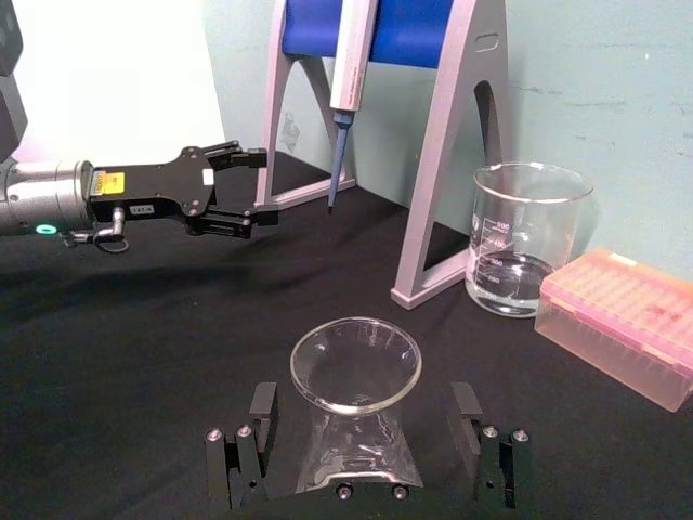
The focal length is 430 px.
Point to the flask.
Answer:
(356,379)

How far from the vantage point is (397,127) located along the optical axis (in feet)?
1.845

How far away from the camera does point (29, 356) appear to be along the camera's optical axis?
1.214ft

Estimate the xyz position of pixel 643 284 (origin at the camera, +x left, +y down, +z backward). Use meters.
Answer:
(-0.236, 0.019, -0.332)

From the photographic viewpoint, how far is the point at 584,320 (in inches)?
12.80

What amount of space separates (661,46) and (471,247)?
20.2cm

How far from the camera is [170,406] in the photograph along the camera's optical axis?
31.6cm

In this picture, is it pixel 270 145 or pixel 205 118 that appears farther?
pixel 205 118

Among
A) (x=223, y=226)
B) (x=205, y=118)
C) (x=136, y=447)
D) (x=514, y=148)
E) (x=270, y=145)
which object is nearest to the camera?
(x=136, y=447)

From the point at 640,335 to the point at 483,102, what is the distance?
22.3 cm

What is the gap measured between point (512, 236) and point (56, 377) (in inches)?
15.40

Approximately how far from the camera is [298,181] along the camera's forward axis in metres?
0.708

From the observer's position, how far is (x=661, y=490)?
0.248 m

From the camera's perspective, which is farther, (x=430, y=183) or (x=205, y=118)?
(x=205, y=118)

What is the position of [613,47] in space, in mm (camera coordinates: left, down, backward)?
(-211, -167, -331)

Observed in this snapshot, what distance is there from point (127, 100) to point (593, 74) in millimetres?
924

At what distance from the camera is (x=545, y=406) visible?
0.301 m

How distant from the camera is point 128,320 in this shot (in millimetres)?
406
